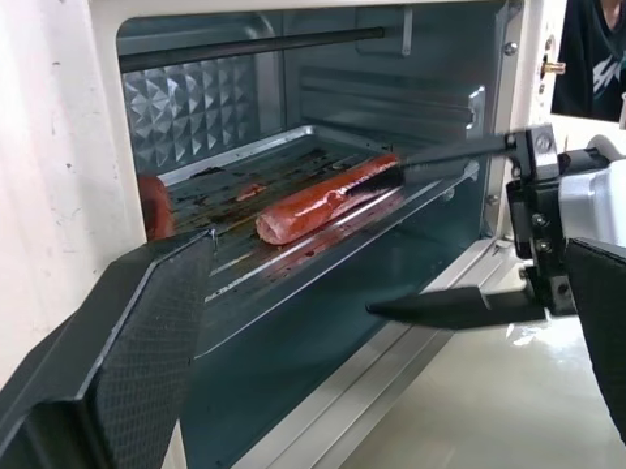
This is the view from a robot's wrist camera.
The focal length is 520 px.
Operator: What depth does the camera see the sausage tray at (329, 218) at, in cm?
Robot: It's 31.3 cm away.
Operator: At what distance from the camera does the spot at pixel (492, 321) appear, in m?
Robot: Roughly 0.227 m from the viewpoint.
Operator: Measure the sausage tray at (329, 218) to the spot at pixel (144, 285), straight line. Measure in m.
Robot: About 0.240 m.
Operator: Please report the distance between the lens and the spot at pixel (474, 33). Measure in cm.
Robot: Roughly 29.3 cm from the viewpoint.
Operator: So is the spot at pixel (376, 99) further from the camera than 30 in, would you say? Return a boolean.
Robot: False
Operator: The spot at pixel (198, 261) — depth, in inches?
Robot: Its depth is about 3.9 in.
